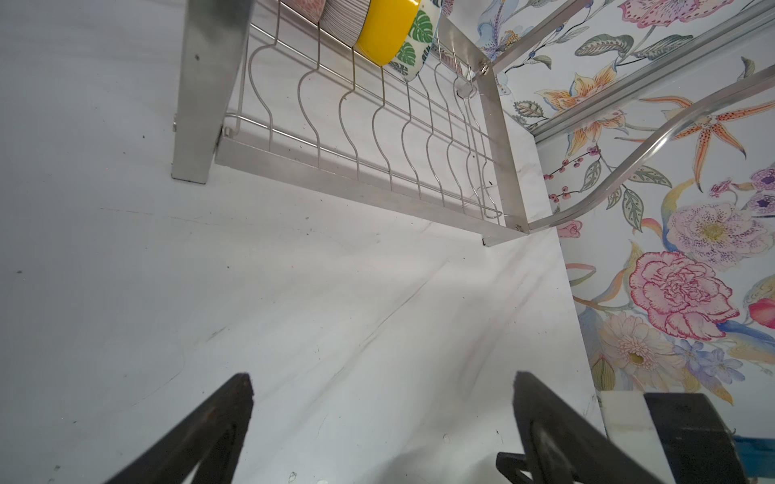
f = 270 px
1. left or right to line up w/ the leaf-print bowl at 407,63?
Right
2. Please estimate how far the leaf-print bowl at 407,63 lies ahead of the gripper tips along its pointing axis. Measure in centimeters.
25.9 cm
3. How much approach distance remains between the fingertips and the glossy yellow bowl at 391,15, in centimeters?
23.4 cm
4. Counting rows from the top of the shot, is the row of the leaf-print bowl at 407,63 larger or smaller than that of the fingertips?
Smaller
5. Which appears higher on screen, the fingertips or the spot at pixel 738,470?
The fingertips
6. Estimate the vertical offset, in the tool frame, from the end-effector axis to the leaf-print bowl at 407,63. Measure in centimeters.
Up: 11.1 cm
